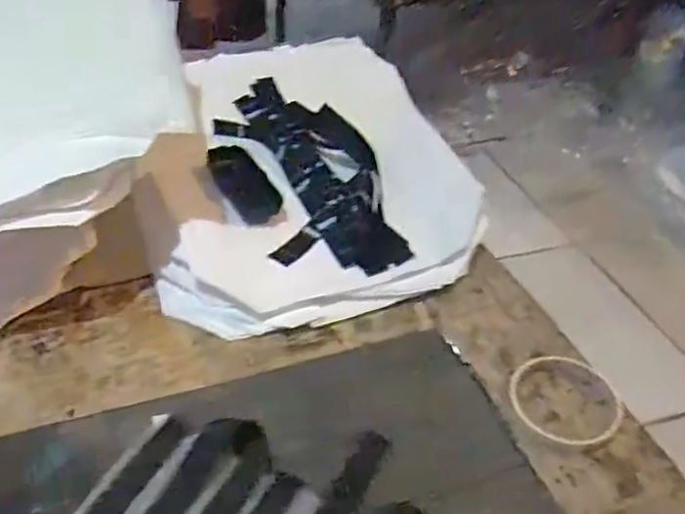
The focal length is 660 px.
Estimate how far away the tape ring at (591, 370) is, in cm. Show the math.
Edges: (510, 401), (622, 401)
True size ≈ 9.4 cm
Size in pixels = 622 − 510 = 112 px
Depth = focal length × true size / size in pixels = 660 × 9.4 / 112 = 55.4 cm
